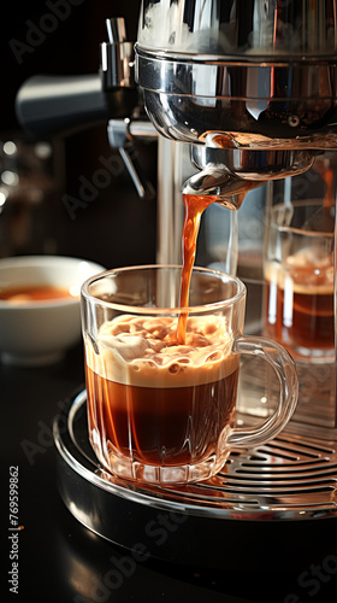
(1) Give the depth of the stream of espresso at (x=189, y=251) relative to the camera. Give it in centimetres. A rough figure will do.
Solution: 55
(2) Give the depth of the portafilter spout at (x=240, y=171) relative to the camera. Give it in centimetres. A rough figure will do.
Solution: 52
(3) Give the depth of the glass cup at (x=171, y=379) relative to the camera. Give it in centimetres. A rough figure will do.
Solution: 54
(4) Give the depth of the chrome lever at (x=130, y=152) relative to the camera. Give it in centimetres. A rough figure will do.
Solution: 65
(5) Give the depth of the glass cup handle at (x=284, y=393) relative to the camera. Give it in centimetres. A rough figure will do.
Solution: 55
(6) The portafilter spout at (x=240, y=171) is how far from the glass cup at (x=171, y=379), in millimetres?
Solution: 90
